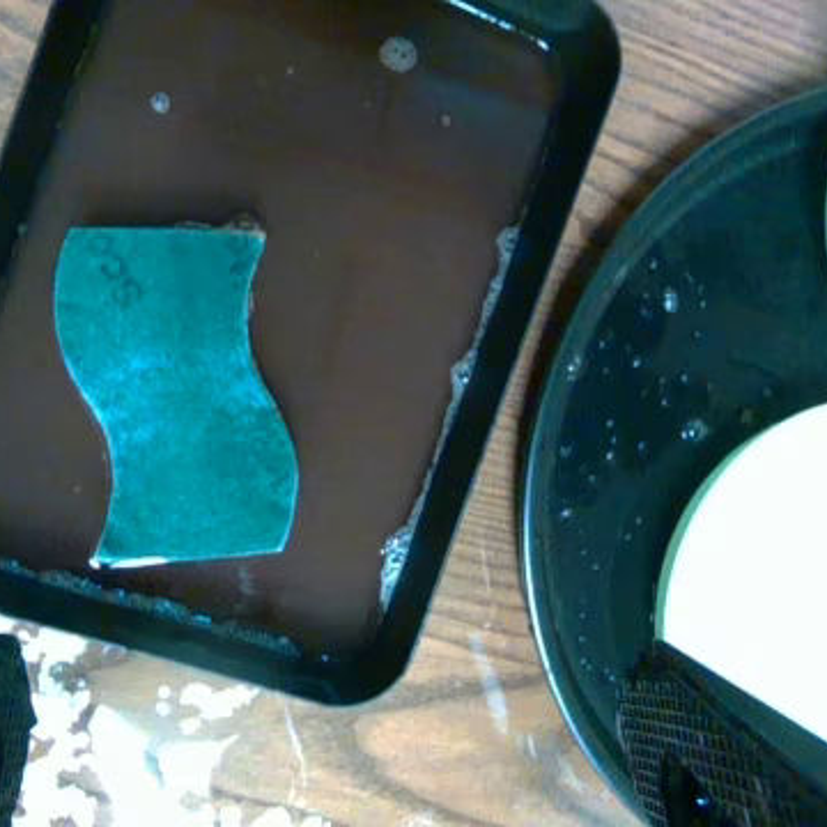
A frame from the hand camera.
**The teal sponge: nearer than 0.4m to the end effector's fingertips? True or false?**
True.

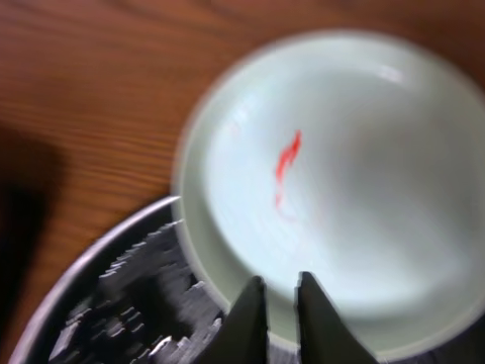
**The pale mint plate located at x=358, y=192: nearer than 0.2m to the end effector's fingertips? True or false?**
True.

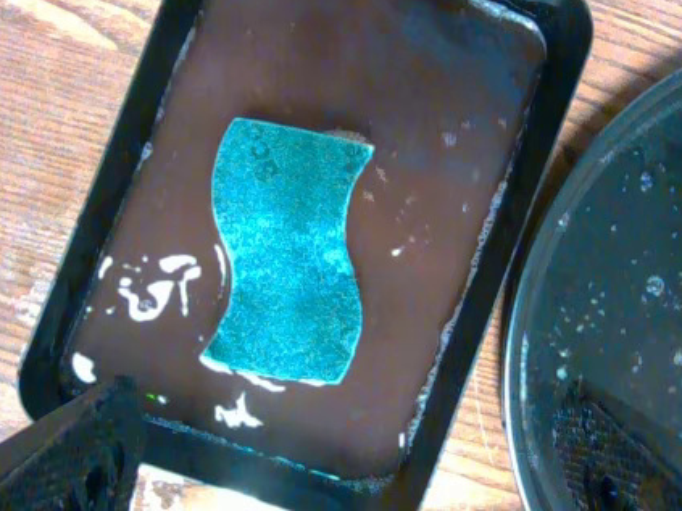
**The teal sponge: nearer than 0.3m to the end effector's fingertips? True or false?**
True.

